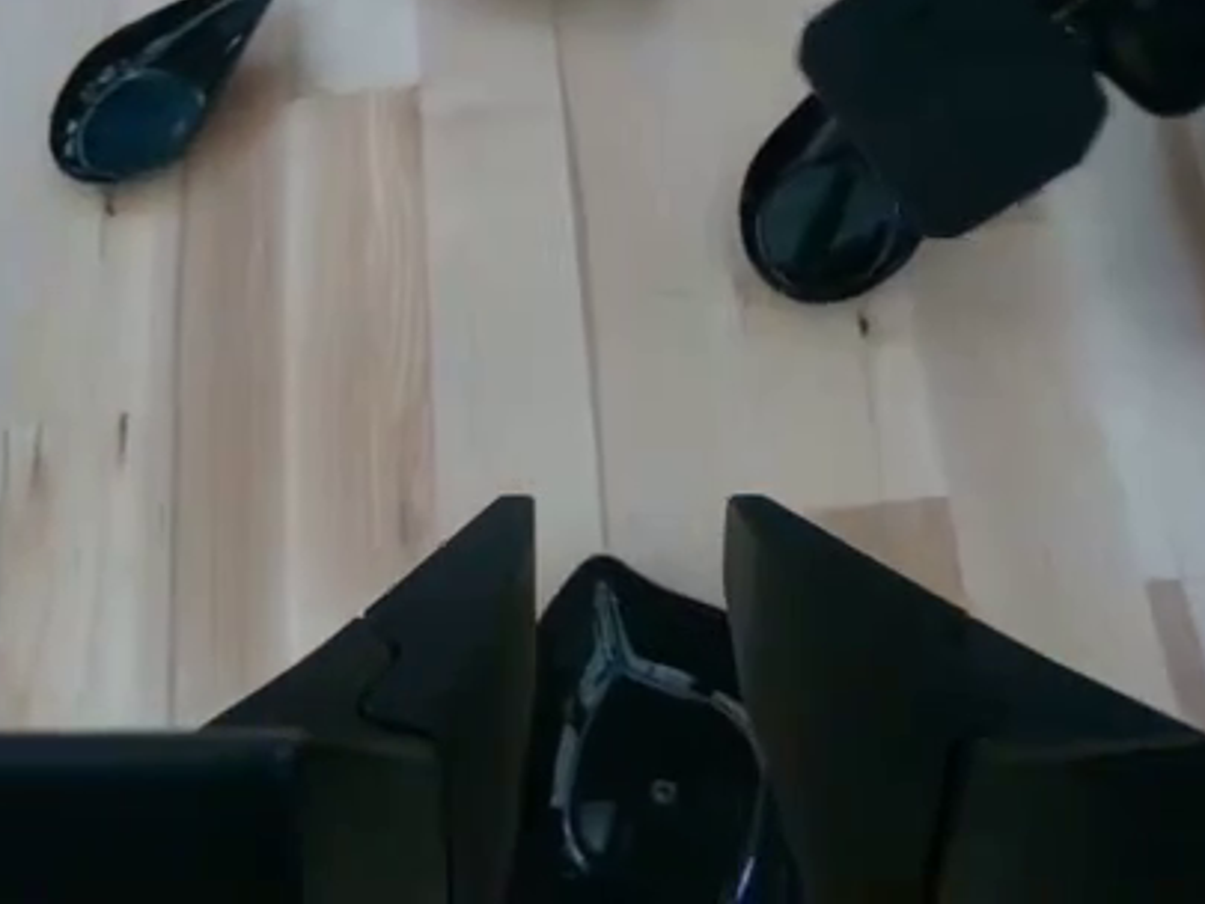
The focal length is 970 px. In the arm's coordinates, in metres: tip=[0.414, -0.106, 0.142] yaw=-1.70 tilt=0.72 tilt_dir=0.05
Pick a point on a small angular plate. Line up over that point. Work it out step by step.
Small angular plate: pixel (147, 81)
Where the gripper would land: (679, 649)
Error right in the image ≈ -0.156 m
Error up in the image ≈ 0.172 m
Image right, in the arm's axes = (cos(yaw), sin(yaw)) = (cos(-1.70), sin(-1.70)) = (-0.129, -0.992)
Image up, in the arm's axes = (-sin(yaw), cos(yaw)) = (0.992, -0.129)
Move = error right · image right + error up · image up = -0.156 · (-0.129, -0.992) + 0.172 · (0.992, -0.129) = (0.191, 0.133) m
New position = tip + move = (0.414, -0.106) + (0.191, 0.133) = (0.605, 0.027) m
Distance to move = √(0.191² + 0.133²) = 0.233 m
Lined up to begin with (within 0.02 m)? 0.233 ≥ 0.02, so no
